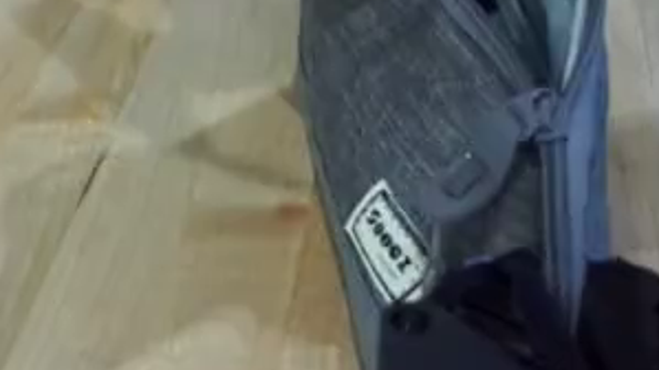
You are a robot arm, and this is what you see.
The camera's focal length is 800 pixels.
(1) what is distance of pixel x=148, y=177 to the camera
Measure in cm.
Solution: It's 32.5 cm away.
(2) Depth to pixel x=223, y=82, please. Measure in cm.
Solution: That's 36.4 cm.
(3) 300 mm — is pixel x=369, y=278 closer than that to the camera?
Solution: Yep.
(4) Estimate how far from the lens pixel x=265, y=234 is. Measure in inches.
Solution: The camera is 11.8 in from pixel x=265, y=234.
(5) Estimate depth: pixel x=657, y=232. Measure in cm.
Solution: Somewhere near 28.5 cm.
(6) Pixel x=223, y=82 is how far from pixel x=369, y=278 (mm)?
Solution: Around 161 mm.
